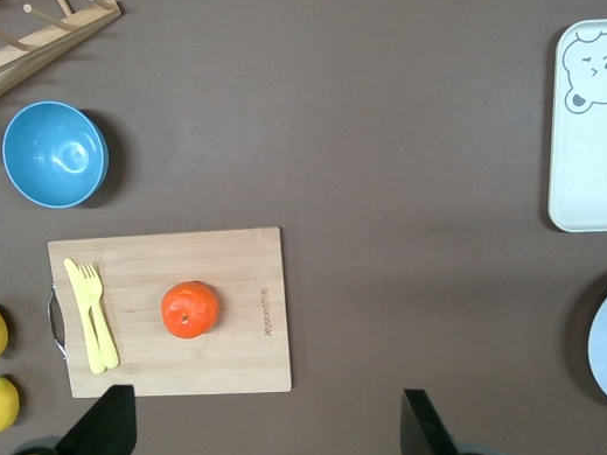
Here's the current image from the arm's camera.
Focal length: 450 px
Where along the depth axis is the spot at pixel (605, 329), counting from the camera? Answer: approx. 0.612 meters
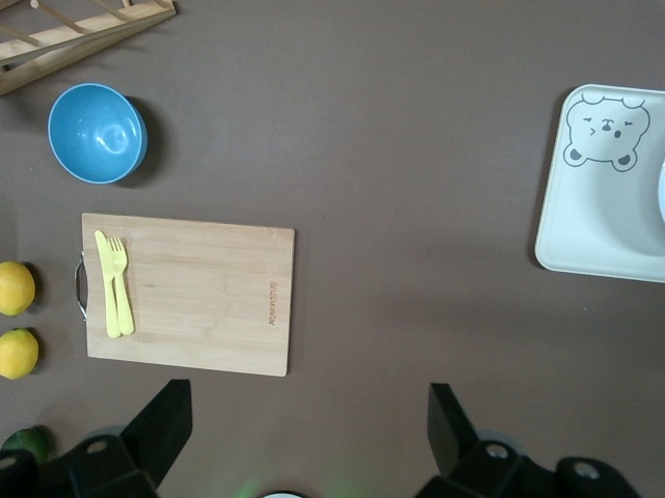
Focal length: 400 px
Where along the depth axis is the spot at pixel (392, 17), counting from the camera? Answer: approx. 0.555 meters
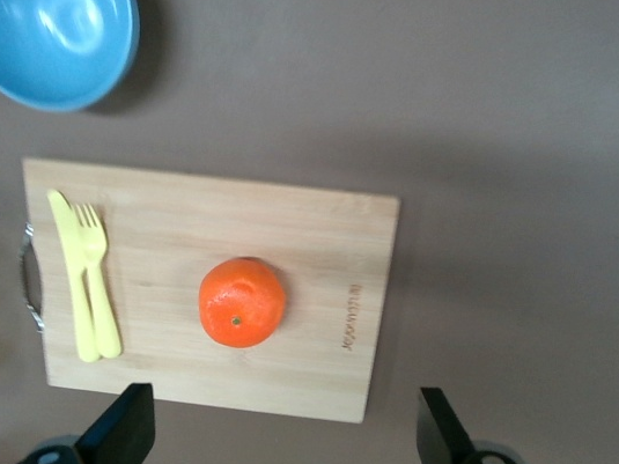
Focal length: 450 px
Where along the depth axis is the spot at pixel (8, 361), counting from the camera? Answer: approx. 0.470 meters
